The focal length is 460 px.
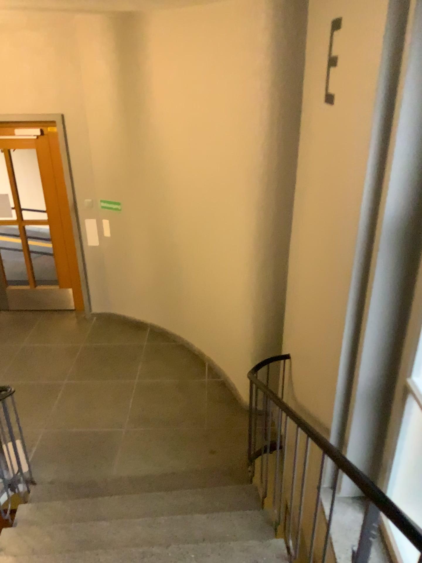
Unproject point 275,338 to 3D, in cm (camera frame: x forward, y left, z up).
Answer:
(391, -54, -53)

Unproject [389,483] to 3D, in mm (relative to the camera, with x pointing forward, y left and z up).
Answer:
(2291, -883, -1029)

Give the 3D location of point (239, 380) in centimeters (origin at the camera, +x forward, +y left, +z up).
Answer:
(434, -28, -98)

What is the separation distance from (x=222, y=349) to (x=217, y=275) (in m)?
0.80

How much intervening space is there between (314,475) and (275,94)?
2.38m

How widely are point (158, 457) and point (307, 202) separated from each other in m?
2.38

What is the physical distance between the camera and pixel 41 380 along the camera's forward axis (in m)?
4.73

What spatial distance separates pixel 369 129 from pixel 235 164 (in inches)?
79.6

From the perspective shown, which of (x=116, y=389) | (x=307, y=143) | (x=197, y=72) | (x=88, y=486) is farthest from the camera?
(x=116, y=389)

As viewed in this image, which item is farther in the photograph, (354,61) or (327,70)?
(327,70)

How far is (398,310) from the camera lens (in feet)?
6.80

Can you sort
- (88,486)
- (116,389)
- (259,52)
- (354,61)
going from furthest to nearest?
(116,389) > (88,486) > (259,52) > (354,61)

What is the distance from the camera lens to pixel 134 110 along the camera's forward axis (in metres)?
4.65

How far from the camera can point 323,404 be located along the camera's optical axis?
101 inches

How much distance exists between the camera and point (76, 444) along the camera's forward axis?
156 inches

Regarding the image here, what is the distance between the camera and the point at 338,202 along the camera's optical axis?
7.38 feet

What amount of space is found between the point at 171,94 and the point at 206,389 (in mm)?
2831

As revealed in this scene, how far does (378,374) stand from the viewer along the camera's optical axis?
2223 mm

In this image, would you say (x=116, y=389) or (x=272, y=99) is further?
(x=116, y=389)

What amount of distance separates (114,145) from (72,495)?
3.38m

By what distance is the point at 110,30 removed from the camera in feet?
15.0

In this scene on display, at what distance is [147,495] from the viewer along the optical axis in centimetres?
321

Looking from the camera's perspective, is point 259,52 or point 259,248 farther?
point 259,248
